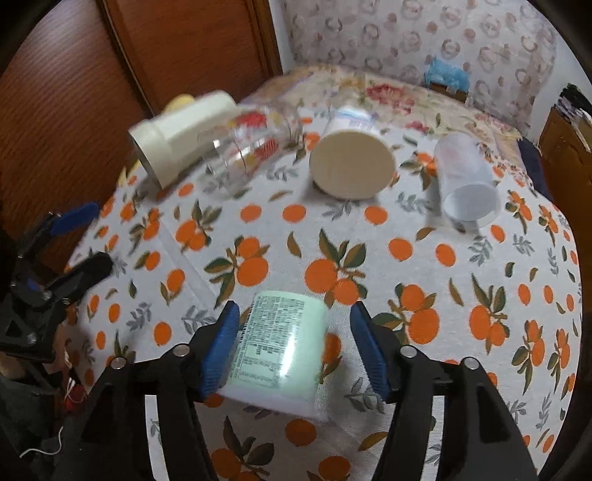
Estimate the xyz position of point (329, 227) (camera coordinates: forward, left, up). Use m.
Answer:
(0.189, -0.029, 0.018)

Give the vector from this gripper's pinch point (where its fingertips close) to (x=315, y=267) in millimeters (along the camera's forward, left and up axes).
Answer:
(44, -15, 23)

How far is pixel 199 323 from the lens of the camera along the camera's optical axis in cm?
16.2

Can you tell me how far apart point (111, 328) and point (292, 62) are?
2443 mm

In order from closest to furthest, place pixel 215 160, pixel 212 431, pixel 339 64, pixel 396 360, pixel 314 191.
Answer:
pixel 396 360
pixel 212 431
pixel 314 191
pixel 215 160
pixel 339 64

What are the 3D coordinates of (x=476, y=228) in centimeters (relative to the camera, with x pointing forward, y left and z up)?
(16.7, -17.5, 2.1)

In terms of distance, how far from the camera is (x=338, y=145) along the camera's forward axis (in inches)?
6.26

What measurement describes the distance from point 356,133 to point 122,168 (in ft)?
2.88

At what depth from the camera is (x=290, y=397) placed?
0.08 m

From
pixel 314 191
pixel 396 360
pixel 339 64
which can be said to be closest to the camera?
pixel 396 360

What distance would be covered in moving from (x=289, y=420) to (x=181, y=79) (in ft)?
3.45

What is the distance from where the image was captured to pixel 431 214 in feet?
0.60

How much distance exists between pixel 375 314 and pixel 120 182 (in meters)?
0.63

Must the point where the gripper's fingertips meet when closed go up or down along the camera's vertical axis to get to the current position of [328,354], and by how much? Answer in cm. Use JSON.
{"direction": "down", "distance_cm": 3.4}

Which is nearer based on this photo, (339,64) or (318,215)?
(318,215)

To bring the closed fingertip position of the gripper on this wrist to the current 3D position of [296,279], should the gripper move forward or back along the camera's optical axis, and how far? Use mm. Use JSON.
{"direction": "forward", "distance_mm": 41}

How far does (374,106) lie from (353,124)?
87.4cm

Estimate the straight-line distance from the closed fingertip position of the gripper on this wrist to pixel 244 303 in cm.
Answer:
5.4

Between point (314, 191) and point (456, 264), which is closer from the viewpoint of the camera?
point (456, 264)

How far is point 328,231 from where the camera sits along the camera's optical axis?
0.616ft

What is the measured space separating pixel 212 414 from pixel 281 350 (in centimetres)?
9.5

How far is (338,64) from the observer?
4.996 feet

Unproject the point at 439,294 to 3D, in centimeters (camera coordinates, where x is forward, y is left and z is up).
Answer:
(14.7, -11.0, -3.4)

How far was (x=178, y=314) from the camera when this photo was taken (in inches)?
6.64

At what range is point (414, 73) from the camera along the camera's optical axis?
1.26 metres

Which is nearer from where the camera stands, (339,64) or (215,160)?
(215,160)

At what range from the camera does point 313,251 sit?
7.10 inches
